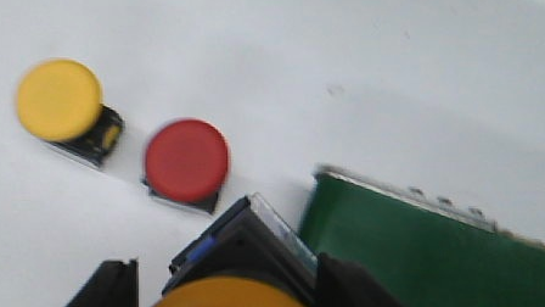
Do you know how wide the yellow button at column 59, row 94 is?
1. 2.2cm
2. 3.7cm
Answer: 2
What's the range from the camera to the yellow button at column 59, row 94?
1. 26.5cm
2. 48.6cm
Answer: 1
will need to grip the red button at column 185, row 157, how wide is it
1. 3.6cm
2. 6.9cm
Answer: 1
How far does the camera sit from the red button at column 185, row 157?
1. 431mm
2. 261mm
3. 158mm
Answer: 2
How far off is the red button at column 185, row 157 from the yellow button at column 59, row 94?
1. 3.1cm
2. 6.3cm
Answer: 2
